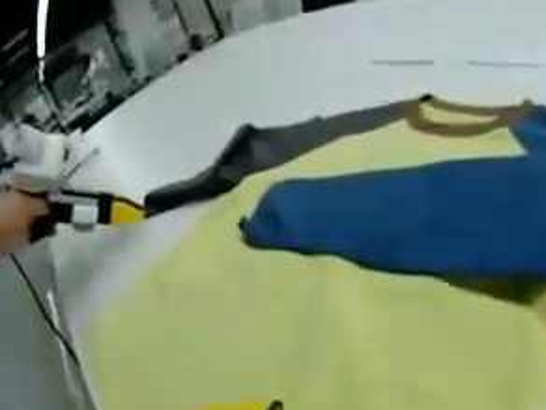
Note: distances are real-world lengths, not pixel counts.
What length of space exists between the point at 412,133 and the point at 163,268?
0.274 m

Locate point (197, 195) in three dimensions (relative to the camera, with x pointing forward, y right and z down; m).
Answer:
(0.470, -0.092, -0.011)

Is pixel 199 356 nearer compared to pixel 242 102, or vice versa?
pixel 199 356

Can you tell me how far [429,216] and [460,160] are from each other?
0.067m

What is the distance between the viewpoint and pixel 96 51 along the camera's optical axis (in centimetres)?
502.2

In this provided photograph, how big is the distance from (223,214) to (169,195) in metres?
0.128

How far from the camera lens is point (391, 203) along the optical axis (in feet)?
0.932

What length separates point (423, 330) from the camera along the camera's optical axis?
193 mm

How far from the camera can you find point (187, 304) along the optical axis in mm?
320

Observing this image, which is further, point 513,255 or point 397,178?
point 397,178

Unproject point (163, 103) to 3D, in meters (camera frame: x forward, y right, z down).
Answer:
(1.113, -0.335, -0.287)

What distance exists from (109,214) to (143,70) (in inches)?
219.61

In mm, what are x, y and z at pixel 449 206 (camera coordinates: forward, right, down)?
(248, 118, 1)

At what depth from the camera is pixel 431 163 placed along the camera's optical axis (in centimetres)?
29.8

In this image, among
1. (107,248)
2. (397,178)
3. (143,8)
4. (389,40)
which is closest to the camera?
(397,178)

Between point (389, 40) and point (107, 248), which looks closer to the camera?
point (107, 248)

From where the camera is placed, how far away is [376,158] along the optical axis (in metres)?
0.345

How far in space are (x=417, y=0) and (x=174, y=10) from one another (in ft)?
17.423

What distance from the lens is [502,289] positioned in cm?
18.3

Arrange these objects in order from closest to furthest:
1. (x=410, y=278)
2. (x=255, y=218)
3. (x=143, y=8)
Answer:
(x=410, y=278), (x=255, y=218), (x=143, y=8)

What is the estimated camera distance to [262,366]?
234mm

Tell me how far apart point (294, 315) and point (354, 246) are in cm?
6.3

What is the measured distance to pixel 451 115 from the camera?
34.5cm
